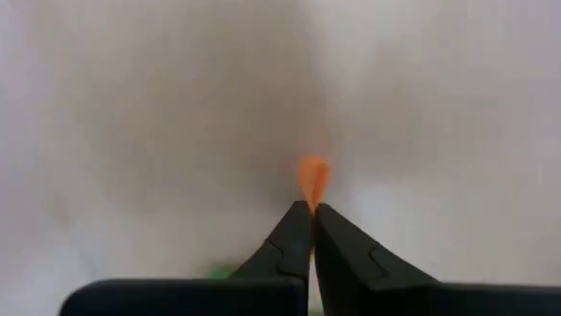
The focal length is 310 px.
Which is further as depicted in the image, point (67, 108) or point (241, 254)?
point (241, 254)

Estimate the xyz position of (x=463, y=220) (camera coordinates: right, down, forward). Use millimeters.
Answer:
(70, 24, 116)

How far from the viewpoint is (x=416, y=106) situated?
10.0 centimetres

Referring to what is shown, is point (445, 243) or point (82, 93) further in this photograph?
point (445, 243)

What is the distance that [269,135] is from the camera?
10.1cm

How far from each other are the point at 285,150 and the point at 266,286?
0.232ft

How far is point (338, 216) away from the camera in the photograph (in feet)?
0.299

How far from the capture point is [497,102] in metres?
0.101

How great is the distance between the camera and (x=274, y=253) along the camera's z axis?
0.221 ft

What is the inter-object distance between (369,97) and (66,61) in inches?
3.59

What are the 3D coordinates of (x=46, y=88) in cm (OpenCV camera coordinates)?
(-6.9, -2.1, 9.2)

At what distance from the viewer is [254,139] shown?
0.101m

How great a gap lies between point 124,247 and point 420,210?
11.0 cm

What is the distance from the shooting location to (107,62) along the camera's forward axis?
0.298 ft

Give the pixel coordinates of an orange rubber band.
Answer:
(312, 181)

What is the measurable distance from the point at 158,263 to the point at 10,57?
79 mm

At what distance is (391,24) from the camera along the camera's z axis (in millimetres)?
91
